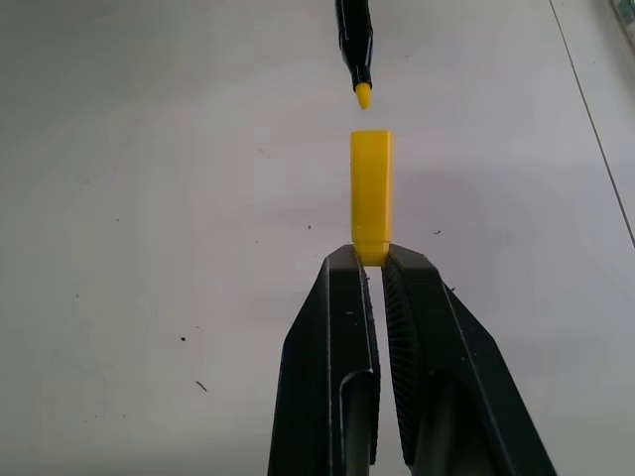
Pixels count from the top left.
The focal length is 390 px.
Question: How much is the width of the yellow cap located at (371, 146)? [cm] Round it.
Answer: Approximately 1 centimeter.

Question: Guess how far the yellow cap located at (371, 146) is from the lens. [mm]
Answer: Approximately 96 millimeters.

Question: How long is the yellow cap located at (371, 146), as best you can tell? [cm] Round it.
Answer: Approximately 3 centimeters.

